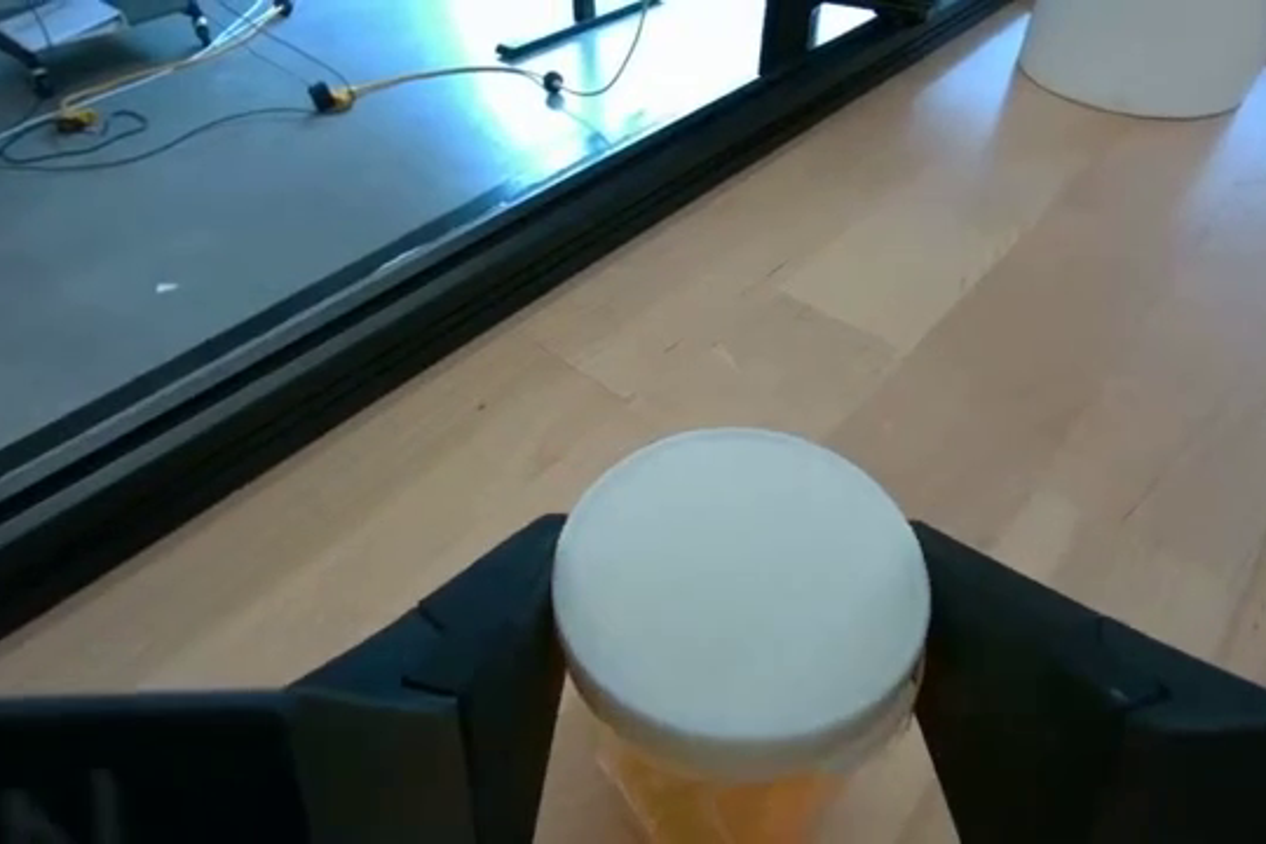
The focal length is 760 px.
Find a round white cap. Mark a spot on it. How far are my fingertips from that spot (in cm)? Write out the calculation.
Where the fingertips would meet: at (738, 561), depth ≈ 11.0 cm
Round white cap: at (742, 596), depth ≈ 9.0 cm
Forward = object depth − fingertip depth = 9.0 − 11.0 = -2.0 cm
Right of the fingertips ≈ -0.1 cm
Down from the fingertips ≈ 0.1 cm
Total distance = √(forward² + right² + down²) = √((-2.0)² + (-0.1)² + 0.1²) = 2.0 cm
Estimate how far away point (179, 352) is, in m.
1.467
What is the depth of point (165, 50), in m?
2.469
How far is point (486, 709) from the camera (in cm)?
6.8
